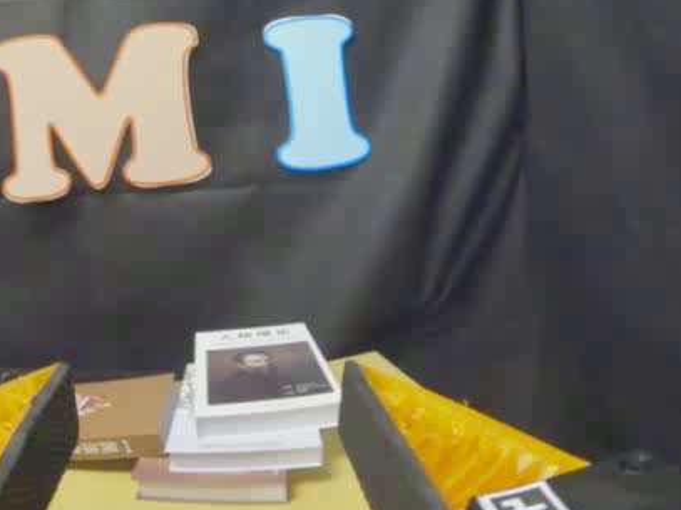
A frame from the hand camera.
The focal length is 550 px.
- 3D distance between the brown flat box located at (124,417) and the spot at pixel (614,183) (mm): 833
- depth margin the spot at pixel (512,263) over the brown flat box located at (124,417) (mm): 473
- shallower of the spot at pixel (325,392) and the spot at pixel (614,183): spot at pixel (325,392)
- camera range to the spot at pixel (566,131) (mm): 919
- the spot at pixel (312,116) depth from viewpoint (mm): 932
- point-to-point distance the spot at pixel (312,116)–the spot at pixel (566,131) (mm): 466
- closer to camera (the spot at pixel (206,442) vs the spot at pixel (420,74)): spot at pixel (206,442)
